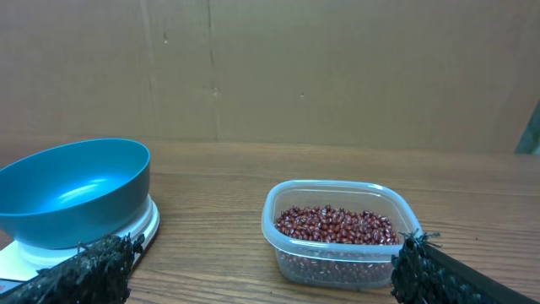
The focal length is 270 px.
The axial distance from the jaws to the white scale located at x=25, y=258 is 13.9 centimetres.
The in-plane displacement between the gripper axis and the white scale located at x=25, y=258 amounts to 25.6 centimetres to the left and 15.1 centimetres down.
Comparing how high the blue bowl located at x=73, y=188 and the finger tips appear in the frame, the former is higher.
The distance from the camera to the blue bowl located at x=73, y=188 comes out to 37.5 centimetres.
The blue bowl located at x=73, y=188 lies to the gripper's left.
